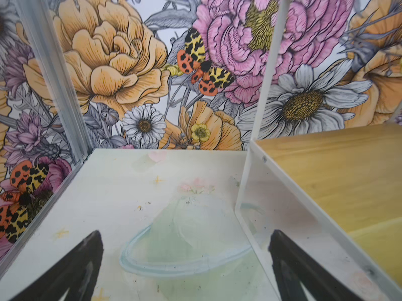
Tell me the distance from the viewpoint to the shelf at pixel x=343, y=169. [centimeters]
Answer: 21.9 cm
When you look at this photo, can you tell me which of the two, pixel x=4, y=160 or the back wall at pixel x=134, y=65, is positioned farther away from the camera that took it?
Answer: the back wall at pixel x=134, y=65
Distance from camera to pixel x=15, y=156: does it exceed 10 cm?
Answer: yes
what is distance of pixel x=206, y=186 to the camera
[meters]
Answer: 0.406 m
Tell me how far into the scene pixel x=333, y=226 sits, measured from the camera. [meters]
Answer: 0.160 m
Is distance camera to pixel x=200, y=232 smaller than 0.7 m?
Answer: yes
